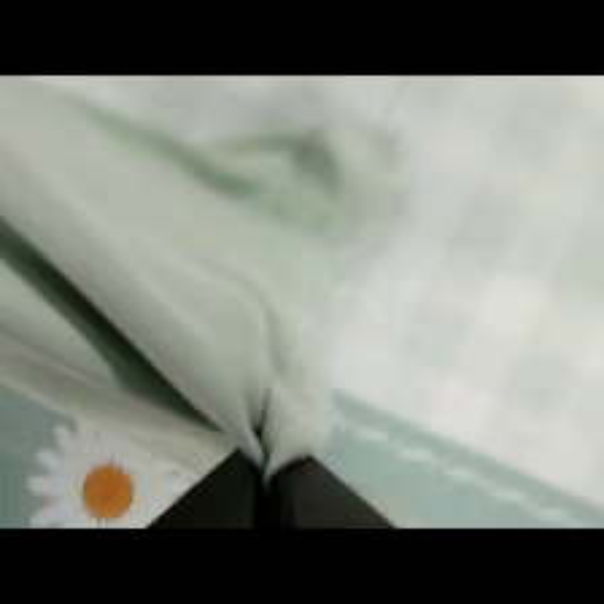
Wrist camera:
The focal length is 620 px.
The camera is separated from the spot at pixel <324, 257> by 45.3 cm.
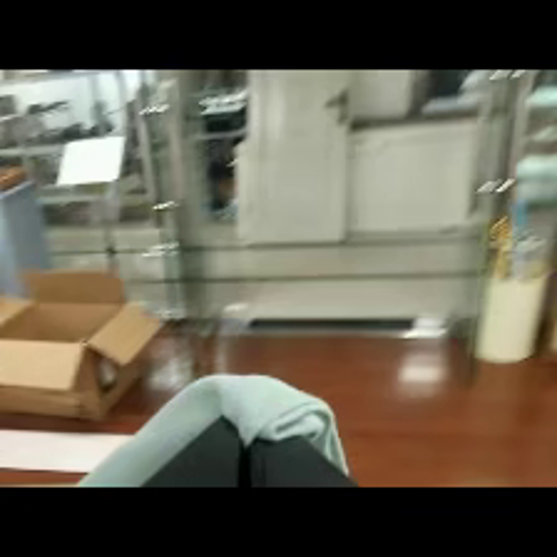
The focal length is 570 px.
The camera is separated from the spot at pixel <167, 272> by 121.7 cm.
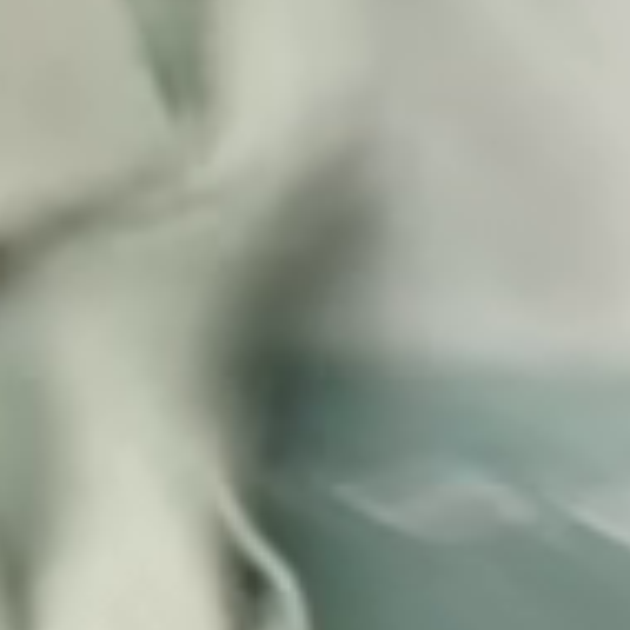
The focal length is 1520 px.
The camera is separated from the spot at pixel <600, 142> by 17.4 cm.
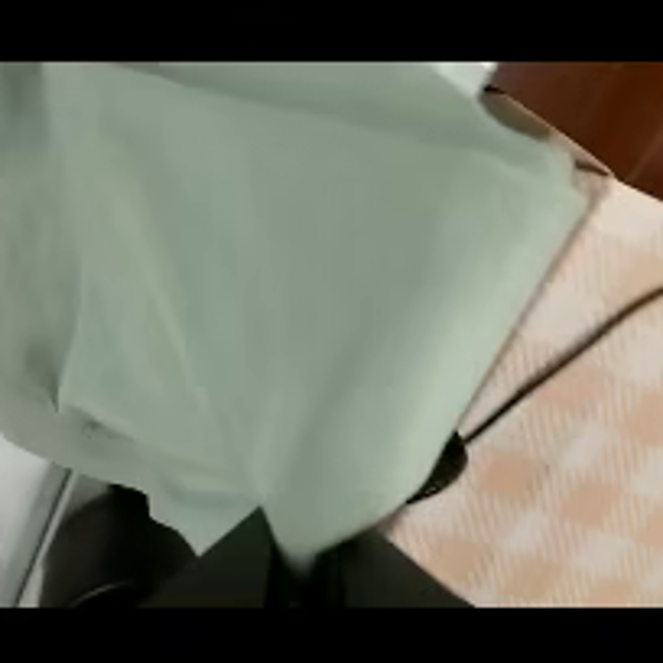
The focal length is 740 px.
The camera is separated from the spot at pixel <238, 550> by 15.3 cm.
